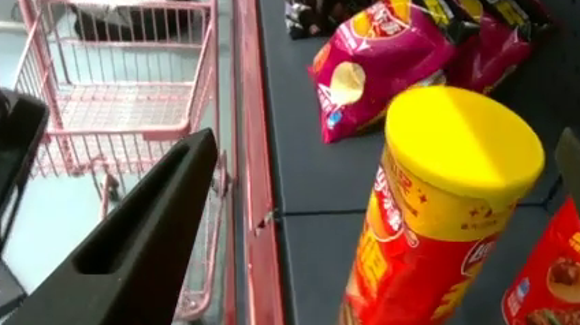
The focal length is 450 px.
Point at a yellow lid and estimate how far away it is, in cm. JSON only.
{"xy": [465, 145], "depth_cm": 18.8}
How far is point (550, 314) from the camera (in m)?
0.329
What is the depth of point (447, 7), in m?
0.479
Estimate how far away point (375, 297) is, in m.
0.242
